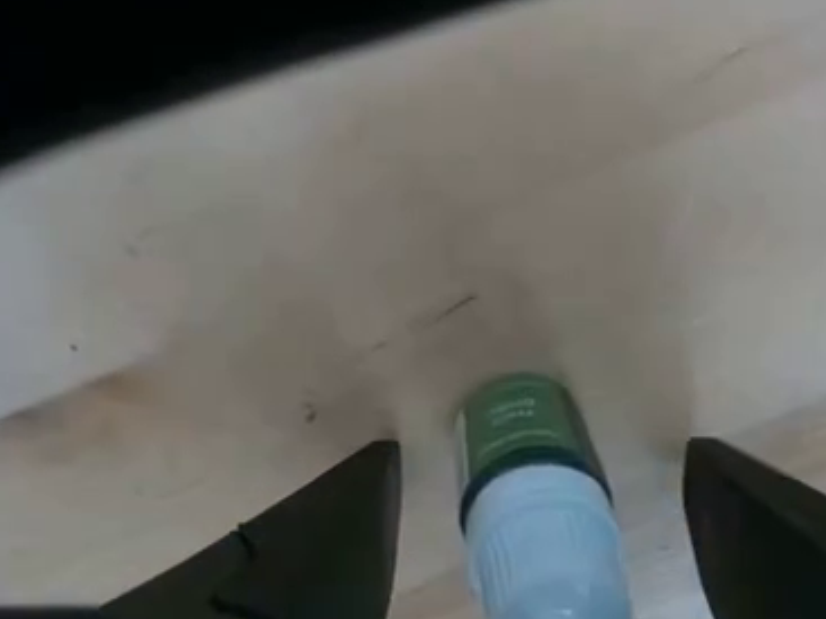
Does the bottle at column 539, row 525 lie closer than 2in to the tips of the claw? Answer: yep
